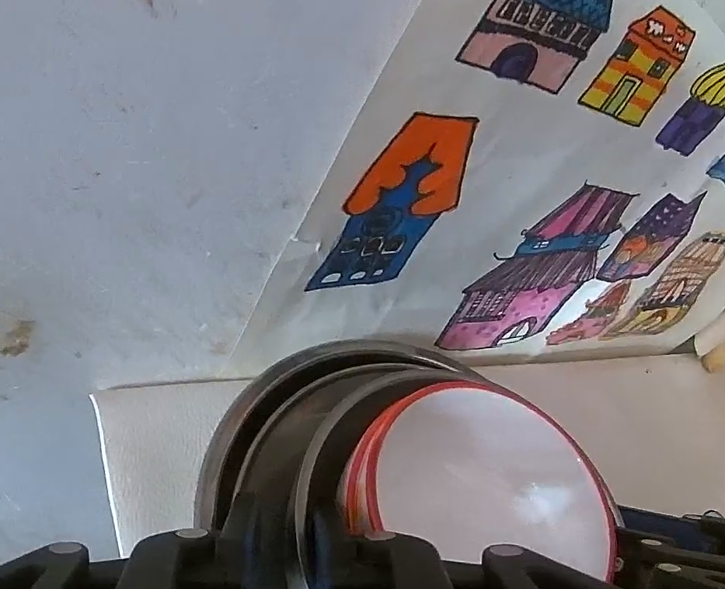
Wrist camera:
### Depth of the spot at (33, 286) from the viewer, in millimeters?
157 millimeters

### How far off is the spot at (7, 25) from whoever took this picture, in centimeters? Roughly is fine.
10 centimeters

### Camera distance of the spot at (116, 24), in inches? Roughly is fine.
4 inches

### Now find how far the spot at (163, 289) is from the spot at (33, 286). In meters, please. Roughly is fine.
0.04 meters

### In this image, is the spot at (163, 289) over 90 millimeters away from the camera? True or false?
True

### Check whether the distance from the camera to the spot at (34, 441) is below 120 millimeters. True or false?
False

